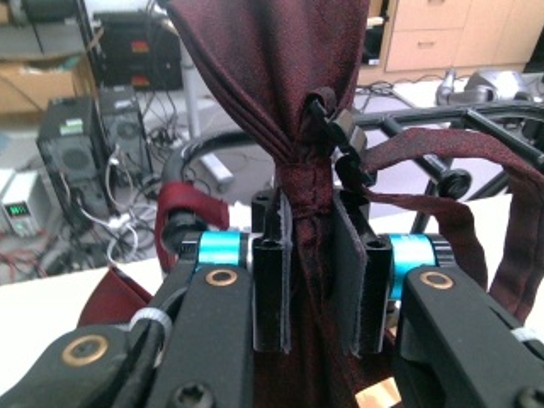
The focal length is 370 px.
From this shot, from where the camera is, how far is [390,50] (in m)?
2.588

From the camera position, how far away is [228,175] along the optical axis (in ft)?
5.187

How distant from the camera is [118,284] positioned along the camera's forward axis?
0.172 m

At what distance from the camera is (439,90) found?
2.330m

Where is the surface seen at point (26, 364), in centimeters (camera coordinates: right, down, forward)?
(-18.4, 12.1, 27.5)

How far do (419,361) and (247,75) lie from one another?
2.78 inches

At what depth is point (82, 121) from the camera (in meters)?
1.310

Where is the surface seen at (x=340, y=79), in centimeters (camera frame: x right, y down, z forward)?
(1.7, -3.1, 9.0)

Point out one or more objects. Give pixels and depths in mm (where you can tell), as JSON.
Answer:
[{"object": "black metal tube rack", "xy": [505, 135]}, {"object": "bunched dark red woven fabric", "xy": [277, 102], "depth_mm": 87}]

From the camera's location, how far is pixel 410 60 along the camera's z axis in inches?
105.03

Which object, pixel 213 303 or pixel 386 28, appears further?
pixel 386 28

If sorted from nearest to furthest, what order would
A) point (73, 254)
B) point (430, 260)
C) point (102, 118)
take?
point (430, 260)
point (73, 254)
point (102, 118)

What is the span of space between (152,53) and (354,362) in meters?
2.654

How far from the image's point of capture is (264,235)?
0.083 m

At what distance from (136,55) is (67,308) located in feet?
7.931

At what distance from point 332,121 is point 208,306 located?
0.160ft

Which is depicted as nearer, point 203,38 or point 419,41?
point 203,38

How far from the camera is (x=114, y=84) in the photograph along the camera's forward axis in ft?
8.034
